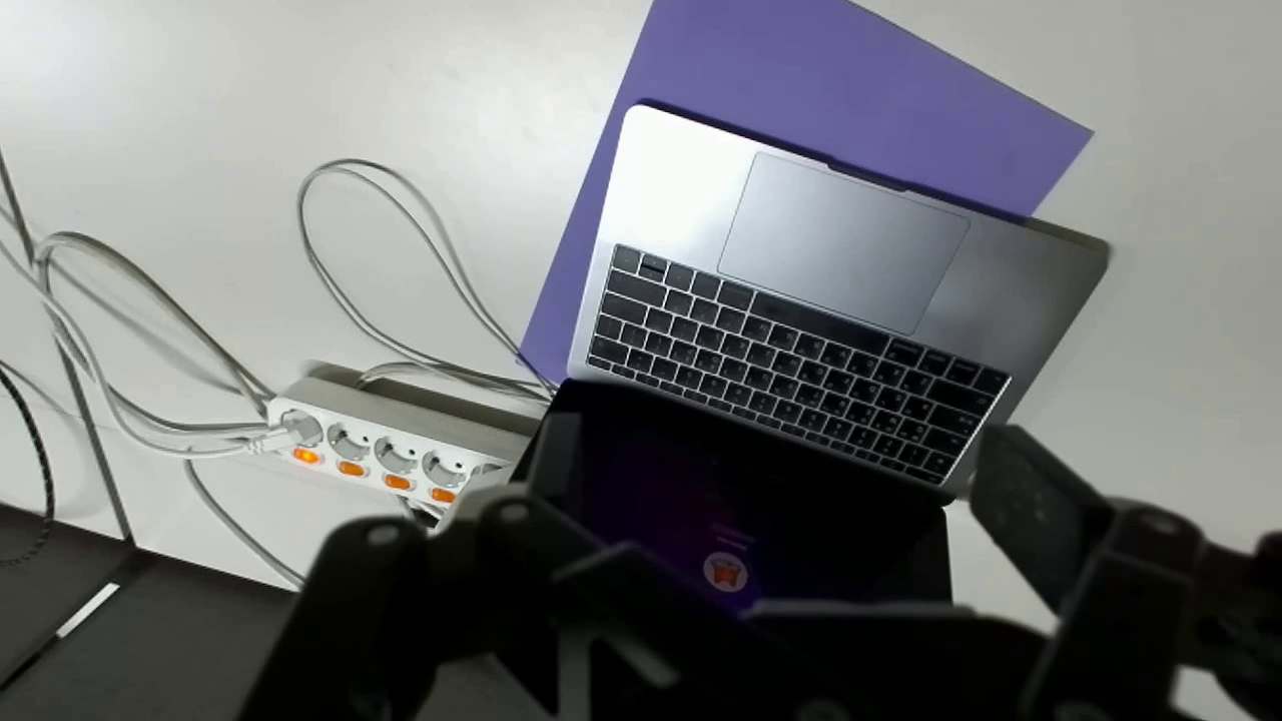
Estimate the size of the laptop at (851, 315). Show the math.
True span ≈ 30.4 cm
Edges: (597, 238), (1037, 372)
Span in pixels = √((1037 − 597)² + (372 − 238)²) = 460 px
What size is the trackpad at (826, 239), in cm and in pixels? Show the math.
True span ≈ 13.6 cm
Edges: (738, 209), (941, 278)
Span in pixels = √((941 − 738)² + (278 − 209)²) = 214 px
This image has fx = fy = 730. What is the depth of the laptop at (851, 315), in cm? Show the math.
Depth = focal length × true span / span in pixels = 730 × 30.4 / 460 = 48.2 cm
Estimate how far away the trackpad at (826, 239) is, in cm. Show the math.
Depth = focal length × true span / span in pixels = 730 × 13.6 / 214 = 46.4 cm
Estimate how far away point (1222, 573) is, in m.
0.112
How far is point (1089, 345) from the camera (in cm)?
47.7
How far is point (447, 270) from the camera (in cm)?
54.9
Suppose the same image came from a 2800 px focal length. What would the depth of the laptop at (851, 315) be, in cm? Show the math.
Depth = focal length × true span / span in pixels = 2800 × 30.4 / 460 = 185.0 cm
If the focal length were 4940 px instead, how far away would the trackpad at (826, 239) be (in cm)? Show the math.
Depth = focal length × true span / span in pixels = 4940 × 13.6 / 214 = 313.9 cm
